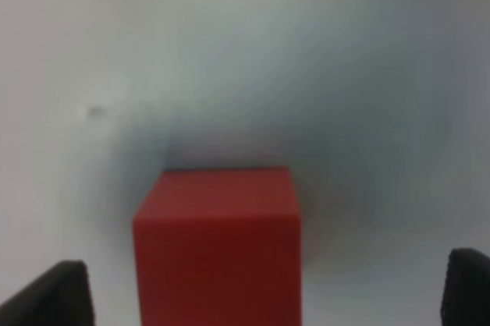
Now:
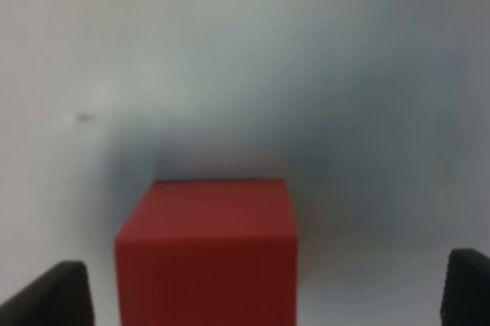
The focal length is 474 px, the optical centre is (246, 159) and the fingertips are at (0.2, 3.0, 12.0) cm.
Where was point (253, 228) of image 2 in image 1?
[259, 208]
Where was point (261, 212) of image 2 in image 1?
[266, 196]
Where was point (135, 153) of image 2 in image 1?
[145, 144]
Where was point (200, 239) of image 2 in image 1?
[210, 218]
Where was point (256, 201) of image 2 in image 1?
[260, 186]
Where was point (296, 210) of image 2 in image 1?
[298, 198]
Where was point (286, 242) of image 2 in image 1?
[290, 222]
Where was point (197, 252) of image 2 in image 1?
[208, 230]
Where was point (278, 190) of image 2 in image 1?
[282, 177]
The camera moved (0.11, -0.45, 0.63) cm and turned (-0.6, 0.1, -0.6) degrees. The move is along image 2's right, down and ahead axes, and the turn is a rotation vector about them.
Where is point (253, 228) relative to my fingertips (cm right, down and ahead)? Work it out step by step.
Same point in image 1: (259, 208)
Lens distortion: small
With the camera's turn undone = (259, 208) rotated by (0.6, -0.1, 0.6) degrees = (258, 203)
Shift in y = 203 - 228 = -25 px
Pixels from centre = 203 - 159 = 44 px
Depth = (focal length * move down - pixels from centre * move ahead) / shift = (474 * (-0.45) - 44 * 0.63) / (-25) = (-213.3 - 27.72) / (-25) = -241.02 / (-25) = 9.6 cm
Right of the camera = (x - centre x) * depth / focal length = (253 - 246) * 9.6 / 474 = 0.1 cm
Down from the camera = (y - centre y) * depth / focal length = (228 - 159) * 9.6 / 474 = 1.4 cm
Offset = (right, down, depth) - fingertips = (0.1, 1.4, 9.6) - (0.2, 3.0, 12.0) = (-0.1, -1.6, -2.4) cm
Would the fingertips close on that exact spot? no
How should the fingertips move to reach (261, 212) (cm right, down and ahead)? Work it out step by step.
Same point in image 1: (266, 196)
Lens distortion: small
With the camera's turn undone = (266, 196) rotated by (0.6, -0.1, 0.6) degrees = (265, 191)
Shift in y = 191 - 212 = -21 px
Pixels from centre = 191 - 159 = 32 px
Depth = (focal length * move down - pixels from centre * move ahead) / shift = (474 * (-0.45) - 32 * 0.63) / (-21) = (-213.3 - 20.16) / (-21) = -233.46 / (-21) = 11.1 cm
Right of the camera = (x - centre x) * depth / focal length = (261 - 246) * 11.1 / 474 = 0.4 cm
Down from the camera = (y - centre y) * depth / focal length = (212 - 159) * 11.1 / 474 = 1.2 cm
Offset = (right, down, depth) - fingertips = (0.4, 1.2, 11.1) - (0.2, 3.0, 12.0) = (0.2, -1.8, -0.9) cm
Would the fingertips close on that exact spot? no
